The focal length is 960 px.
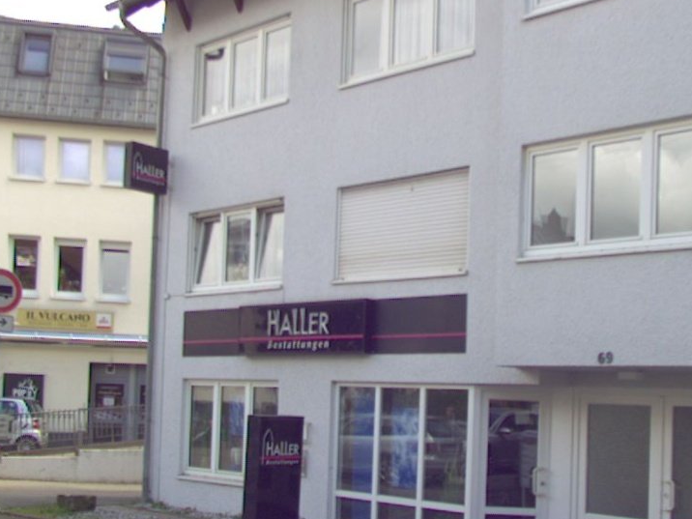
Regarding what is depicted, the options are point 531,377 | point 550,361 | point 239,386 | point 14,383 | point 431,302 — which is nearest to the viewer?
point 550,361

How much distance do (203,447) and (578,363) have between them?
7719 mm

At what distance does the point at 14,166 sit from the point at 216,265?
48.4 feet

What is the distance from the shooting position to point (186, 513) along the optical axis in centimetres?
1435

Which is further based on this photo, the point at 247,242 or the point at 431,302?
the point at 247,242

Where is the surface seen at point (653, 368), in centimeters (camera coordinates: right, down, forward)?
(324, 111, 1001)

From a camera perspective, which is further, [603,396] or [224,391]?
[224,391]

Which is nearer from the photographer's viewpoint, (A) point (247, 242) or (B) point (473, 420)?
(B) point (473, 420)

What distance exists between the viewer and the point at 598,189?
469 inches

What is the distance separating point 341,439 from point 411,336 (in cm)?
188

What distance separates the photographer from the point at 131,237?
1101 inches

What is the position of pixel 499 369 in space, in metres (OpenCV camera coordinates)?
(1.78, 1.24, 11.05)

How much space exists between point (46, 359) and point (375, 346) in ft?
56.3

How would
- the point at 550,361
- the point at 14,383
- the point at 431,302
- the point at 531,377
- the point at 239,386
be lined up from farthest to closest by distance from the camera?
1. the point at 14,383
2. the point at 239,386
3. the point at 431,302
4. the point at 531,377
5. the point at 550,361

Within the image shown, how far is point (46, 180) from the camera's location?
91.2ft

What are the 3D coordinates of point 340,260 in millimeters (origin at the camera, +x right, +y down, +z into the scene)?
(-66, 20, 13071)

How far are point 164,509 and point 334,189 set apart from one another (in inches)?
218

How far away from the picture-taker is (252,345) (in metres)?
14.0

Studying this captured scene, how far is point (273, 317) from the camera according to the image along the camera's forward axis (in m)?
13.7

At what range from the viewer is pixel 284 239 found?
13.8 meters

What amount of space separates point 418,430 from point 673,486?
321 cm

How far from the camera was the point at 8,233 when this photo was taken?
90.0 ft

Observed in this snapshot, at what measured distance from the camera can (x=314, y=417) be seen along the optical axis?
13.0 metres
